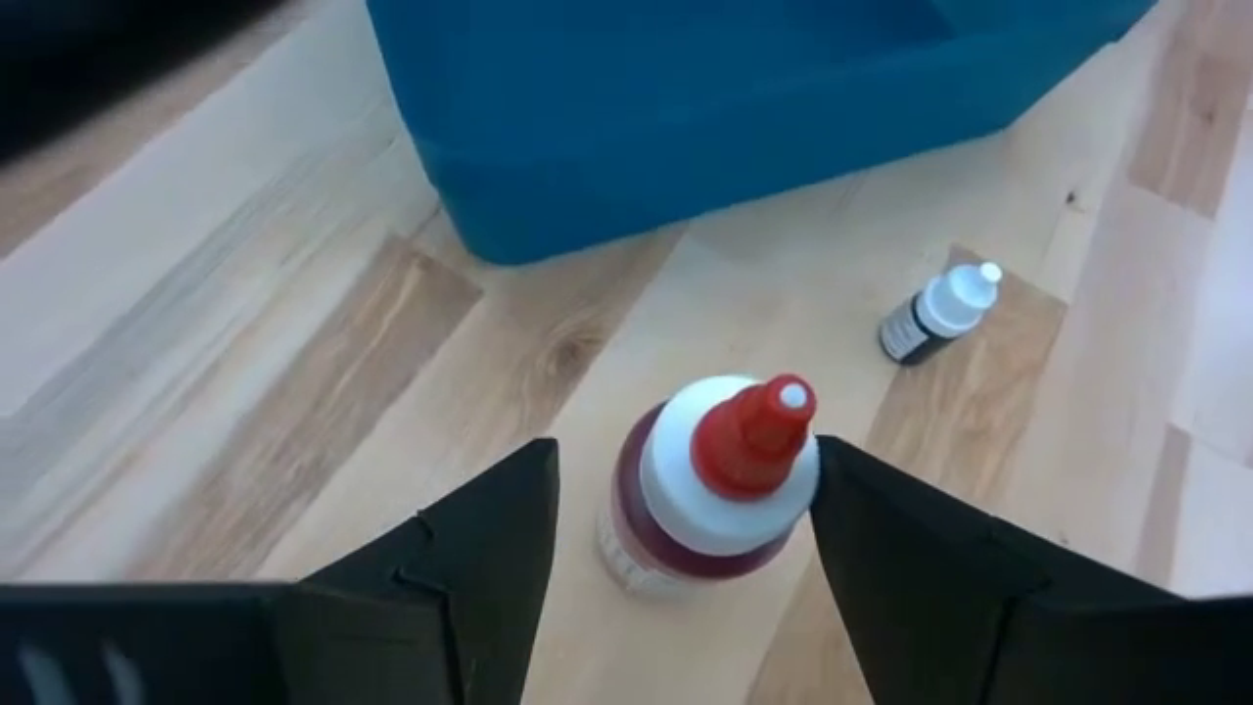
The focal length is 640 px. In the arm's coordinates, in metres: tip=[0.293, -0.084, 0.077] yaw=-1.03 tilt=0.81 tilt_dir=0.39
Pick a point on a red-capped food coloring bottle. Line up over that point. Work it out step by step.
Red-capped food coloring bottle: at (715, 476)
Going straight down, the gripper lands at: (689, 469)
Offset right in the image ≈ 0.001 m
Offset up in the image ≈ -0.005 m
Image right, in the arm's axes = (cos(yaw), sin(yaw)) = (cos(-1.03), sin(-1.03)) = (0.515, -0.857)
Image up, in the arm's axes = (-sin(yaw), cos(yaw)) = (0.857, 0.515)
Move = offset right · image right + offset up · image up = 0.001 · (0.515, -0.857) + (-0.005) · (0.857, 0.515) = (-0.004, -0.003) m
New position = tip + move = (0.293, -0.084) + (-0.004, -0.003) = (0.289, -0.087) m
Distance to move = √((-0.004)² + (-0.003)²) = 0.005 m
Already lined up (within 0.02 m)? 0.005 < 0.02, so yes
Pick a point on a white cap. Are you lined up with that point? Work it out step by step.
White cap: at (960, 296)
Going straight down, the gripper lands at: (689, 469)
Offset right in the image ≈ 0.092 m
Offset up in the image ≈ 0.066 m
Image right, in the arm's axes = (cos(yaw), sin(yaw)) = (cos(-1.03), sin(-1.03)) = (0.515, -0.857)
Image up, in the arm's axes = (-sin(yaw), cos(yaw)) = (0.857, 0.515)
Move = offset right · image right + offset up · image up = 0.092 · (0.515, -0.857) + 0.066 · (0.857, 0.515) = (0.104, -0.045) m
New position = tip + move = (0.293, -0.084) + (0.104, -0.045) = (0.397, -0.129) m
Distance to move = √(0.104² + (-0.045)²) = 0.113 m
Lined up (within 0.02 m)? 0.113 ≥ 0.02, so no
